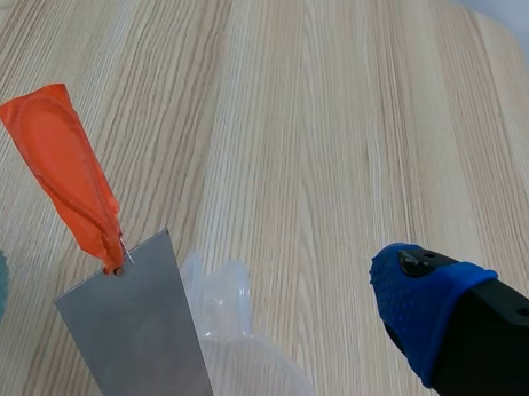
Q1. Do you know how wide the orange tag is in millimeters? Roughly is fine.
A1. 16 mm

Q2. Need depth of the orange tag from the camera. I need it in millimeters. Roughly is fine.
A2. 117 mm

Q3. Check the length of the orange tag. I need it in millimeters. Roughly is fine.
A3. 53 mm

